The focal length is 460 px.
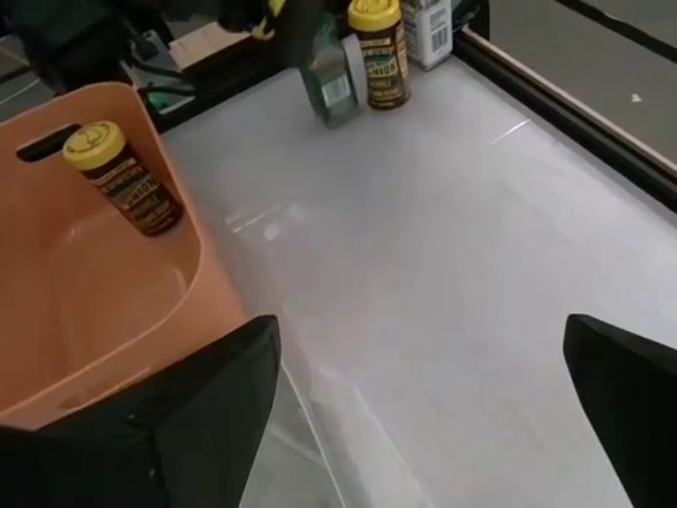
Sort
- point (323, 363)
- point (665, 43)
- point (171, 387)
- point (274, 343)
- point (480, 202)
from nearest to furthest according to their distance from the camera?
point (171, 387)
point (274, 343)
point (323, 363)
point (480, 202)
point (665, 43)

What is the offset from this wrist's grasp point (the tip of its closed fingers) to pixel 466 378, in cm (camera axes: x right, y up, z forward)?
(7.4, -7.4, 22.5)

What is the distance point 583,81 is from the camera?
160.0cm

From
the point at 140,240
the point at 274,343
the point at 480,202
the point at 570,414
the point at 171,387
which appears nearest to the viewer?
the point at 171,387

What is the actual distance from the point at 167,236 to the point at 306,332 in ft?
0.619

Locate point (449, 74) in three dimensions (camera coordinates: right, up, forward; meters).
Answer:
(0.129, 0.209, 0.523)

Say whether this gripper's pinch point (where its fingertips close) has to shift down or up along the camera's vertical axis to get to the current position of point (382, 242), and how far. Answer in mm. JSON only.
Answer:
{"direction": "up", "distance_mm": 30}

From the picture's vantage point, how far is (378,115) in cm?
51.1

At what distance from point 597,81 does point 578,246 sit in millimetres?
1558

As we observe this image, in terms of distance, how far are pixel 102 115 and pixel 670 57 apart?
1.929m

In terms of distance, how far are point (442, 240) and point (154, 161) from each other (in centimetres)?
27.6

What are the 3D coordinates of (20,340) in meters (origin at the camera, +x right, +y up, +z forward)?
(-0.247, -0.068, 0.378)

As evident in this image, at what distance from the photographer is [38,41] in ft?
1.460

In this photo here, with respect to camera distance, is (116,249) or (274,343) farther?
(116,249)

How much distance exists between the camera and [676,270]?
339 mm

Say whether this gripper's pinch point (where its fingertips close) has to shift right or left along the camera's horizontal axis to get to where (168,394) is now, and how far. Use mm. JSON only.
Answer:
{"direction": "left", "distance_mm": 45}

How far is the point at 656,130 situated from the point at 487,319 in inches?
58.15

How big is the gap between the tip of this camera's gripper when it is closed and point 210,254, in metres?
0.236

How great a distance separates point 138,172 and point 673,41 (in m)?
2.006

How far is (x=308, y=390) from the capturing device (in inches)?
14.03

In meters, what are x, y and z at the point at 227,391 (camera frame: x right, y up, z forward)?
(-0.018, -0.023, 0.079)

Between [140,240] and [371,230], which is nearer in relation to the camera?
[371,230]

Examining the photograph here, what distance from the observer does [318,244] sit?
431 mm

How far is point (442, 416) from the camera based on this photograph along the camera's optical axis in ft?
1.055

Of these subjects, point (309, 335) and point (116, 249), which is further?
point (116, 249)

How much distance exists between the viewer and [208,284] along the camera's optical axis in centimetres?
30.1

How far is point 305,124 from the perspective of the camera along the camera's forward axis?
1.733 feet
